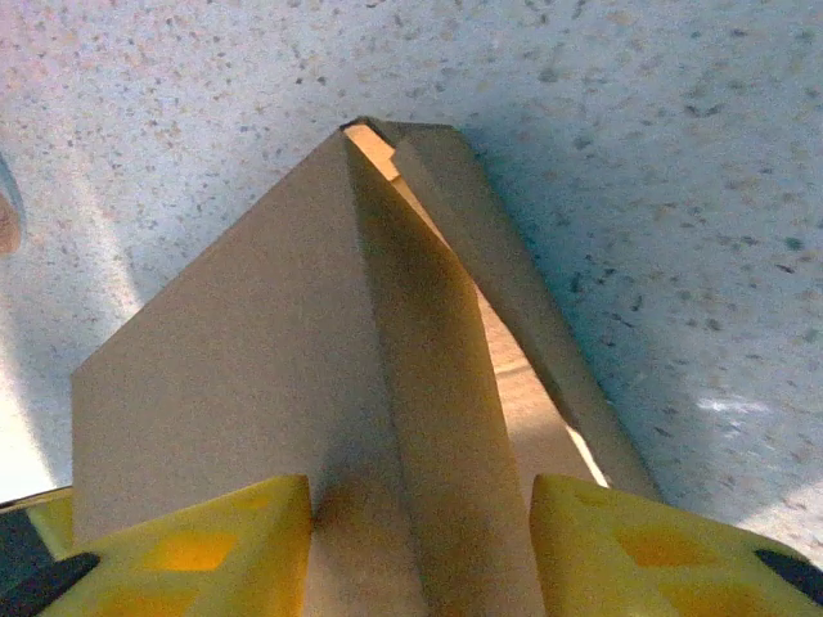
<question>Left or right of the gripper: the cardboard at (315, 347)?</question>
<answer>left</answer>
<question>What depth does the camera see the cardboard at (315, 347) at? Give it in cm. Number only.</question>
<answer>9.8</answer>
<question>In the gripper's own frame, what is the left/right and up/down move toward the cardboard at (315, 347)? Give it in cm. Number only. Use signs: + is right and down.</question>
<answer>(-2.0, -2.3)</answer>
